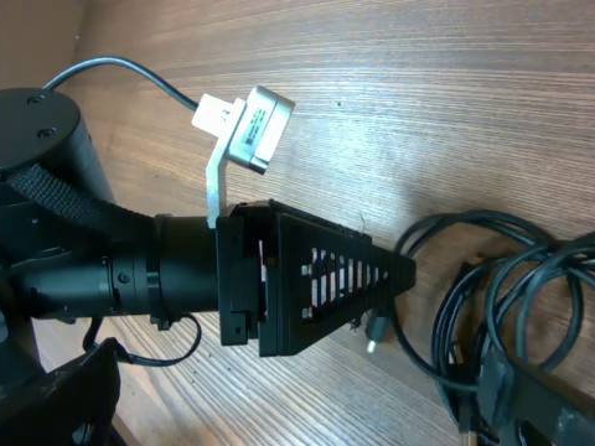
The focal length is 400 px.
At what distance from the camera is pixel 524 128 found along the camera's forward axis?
258 mm

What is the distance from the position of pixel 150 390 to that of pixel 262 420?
0.644ft

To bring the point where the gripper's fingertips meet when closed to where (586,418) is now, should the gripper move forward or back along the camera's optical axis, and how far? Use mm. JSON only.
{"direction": "back", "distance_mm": 32}

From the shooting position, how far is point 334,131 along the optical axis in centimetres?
36.0

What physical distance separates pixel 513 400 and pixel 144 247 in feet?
0.57

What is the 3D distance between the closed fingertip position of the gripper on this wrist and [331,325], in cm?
10.5

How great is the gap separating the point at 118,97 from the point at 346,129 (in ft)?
1.54

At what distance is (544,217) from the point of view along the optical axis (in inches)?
9.63

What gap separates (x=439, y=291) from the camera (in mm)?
282

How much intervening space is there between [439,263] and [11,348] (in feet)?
0.84

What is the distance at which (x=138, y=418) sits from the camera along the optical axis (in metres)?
0.52

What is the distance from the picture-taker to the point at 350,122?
1.149 ft

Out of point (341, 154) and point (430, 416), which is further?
point (341, 154)

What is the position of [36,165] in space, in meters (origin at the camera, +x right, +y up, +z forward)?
(-0.098, 0.022, 0.153)

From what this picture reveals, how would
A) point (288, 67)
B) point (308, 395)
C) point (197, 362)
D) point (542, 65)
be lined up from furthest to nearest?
point (197, 362)
point (288, 67)
point (308, 395)
point (542, 65)

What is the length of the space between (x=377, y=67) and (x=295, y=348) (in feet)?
0.82

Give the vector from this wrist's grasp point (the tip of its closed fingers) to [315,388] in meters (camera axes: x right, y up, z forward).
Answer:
(0.014, -0.106, 0.247)

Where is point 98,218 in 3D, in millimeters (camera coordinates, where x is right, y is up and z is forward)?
(-86, 2, 175)

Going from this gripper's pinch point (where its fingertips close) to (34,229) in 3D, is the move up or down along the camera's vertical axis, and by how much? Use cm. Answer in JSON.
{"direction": "up", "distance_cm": 3.2}

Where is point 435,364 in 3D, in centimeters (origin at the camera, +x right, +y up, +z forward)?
(9.1, -9.4, 26.2)

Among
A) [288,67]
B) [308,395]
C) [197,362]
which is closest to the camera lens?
[308,395]

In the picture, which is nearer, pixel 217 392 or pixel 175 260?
pixel 175 260

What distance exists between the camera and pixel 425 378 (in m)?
0.28

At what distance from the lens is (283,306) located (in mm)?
183

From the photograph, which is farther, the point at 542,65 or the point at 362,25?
the point at 362,25

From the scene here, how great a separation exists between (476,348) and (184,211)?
0.36m

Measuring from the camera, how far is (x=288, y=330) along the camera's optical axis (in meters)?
0.18
